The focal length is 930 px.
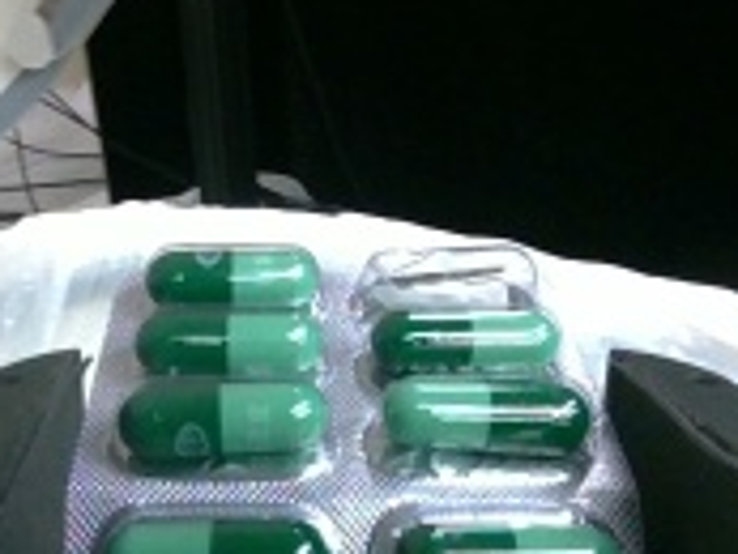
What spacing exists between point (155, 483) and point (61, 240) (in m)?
0.136

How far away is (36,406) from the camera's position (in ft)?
0.267

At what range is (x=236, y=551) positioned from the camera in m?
0.080

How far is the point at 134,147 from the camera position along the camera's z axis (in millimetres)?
1469

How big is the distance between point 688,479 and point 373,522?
0.028 meters

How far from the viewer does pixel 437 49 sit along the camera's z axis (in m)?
1.108

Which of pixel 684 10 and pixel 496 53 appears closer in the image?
pixel 684 10

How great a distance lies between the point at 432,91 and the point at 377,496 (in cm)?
108.1

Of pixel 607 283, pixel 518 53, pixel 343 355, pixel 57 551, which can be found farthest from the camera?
pixel 518 53

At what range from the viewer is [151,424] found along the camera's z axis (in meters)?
0.087

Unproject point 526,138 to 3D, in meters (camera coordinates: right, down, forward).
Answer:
(0.172, -0.153, 1.075)

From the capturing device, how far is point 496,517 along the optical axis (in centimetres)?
8.7

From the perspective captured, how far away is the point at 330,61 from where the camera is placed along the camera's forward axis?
1.227 meters

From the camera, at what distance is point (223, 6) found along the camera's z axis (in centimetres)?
127.3

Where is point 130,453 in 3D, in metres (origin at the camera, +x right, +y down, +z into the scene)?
(-0.023, 0.017, 0.087)

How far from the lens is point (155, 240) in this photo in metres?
0.216

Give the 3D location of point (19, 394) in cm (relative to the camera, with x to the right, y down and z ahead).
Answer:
(-3.3, 1.1, 8.4)

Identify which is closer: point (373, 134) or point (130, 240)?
point (130, 240)

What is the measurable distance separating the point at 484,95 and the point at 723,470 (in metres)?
1.038

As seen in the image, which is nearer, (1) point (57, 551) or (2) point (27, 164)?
(1) point (57, 551)

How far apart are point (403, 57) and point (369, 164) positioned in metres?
0.166

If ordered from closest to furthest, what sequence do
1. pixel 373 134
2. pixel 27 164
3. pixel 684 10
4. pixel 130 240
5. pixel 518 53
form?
pixel 130 240 → pixel 684 10 → pixel 518 53 → pixel 373 134 → pixel 27 164

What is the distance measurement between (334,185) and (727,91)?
1.853ft
